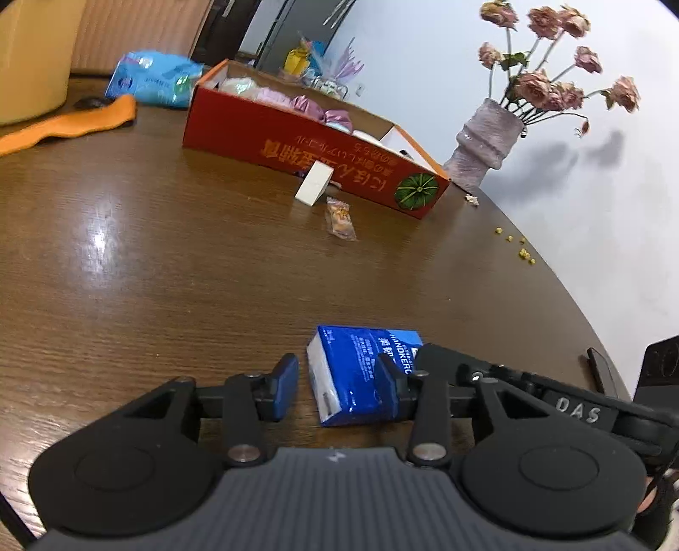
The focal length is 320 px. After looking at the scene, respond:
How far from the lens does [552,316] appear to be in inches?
17.59

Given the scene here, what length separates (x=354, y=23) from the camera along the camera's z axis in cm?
197.1

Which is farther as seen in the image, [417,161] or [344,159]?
[417,161]

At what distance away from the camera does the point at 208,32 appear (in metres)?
3.025

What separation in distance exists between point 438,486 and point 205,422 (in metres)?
0.115

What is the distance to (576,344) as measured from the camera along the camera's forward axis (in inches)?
16.86

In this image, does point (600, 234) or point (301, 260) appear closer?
point (301, 260)

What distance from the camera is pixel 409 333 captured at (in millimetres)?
185

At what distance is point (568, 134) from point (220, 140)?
87.1cm

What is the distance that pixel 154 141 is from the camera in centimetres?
26.9

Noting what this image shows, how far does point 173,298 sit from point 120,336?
42 millimetres

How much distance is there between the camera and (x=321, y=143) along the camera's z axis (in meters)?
0.315

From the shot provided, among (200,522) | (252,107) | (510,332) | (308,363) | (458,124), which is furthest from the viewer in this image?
(458,124)

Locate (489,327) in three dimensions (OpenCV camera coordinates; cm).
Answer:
(16.3, 4.8, 31.1)

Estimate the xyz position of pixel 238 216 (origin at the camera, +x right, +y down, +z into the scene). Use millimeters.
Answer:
(-81, -55, 246)

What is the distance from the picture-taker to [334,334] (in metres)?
0.163

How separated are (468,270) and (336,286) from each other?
0.225 metres

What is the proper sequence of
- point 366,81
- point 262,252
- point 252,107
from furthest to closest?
point 366,81
point 252,107
point 262,252

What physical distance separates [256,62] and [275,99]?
280.3cm

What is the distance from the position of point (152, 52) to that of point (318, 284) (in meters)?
0.409

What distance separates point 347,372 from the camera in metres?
0.149

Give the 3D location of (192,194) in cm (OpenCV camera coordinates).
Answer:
(-12.2, -7.4, 23.8)

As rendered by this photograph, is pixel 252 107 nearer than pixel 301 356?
No
